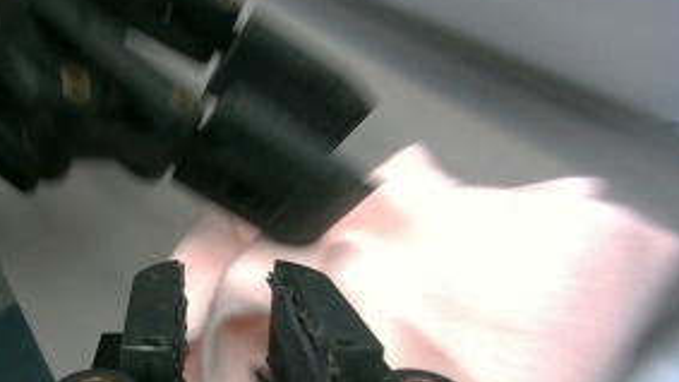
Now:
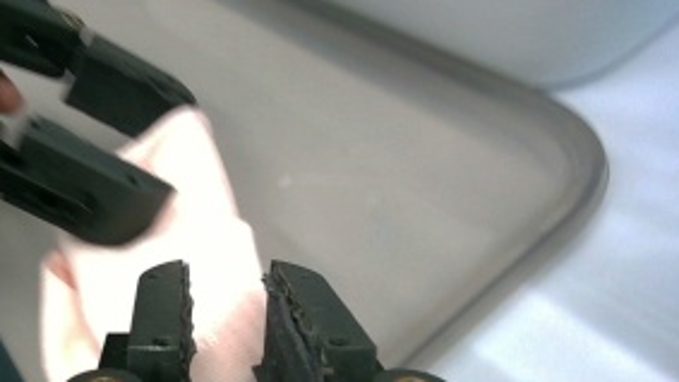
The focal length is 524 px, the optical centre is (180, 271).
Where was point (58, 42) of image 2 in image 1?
moved
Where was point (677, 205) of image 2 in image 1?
out of view
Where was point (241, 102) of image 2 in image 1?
hidden
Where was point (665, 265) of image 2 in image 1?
out of view
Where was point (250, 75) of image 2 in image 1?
hidden
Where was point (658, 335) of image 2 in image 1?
out of view
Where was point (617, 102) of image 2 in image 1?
out of view
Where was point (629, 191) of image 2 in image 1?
out of view
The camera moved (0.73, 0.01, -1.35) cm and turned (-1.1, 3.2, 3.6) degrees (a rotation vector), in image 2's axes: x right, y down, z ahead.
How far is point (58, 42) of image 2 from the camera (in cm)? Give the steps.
Match in image 1: it moved, so can't triangulate
Estimated depth ≈ 16.3 cm
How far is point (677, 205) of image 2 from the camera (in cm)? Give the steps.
Match in image 1: out of view, so can't triangulate
Estimated depth ≈ 14.2 cm
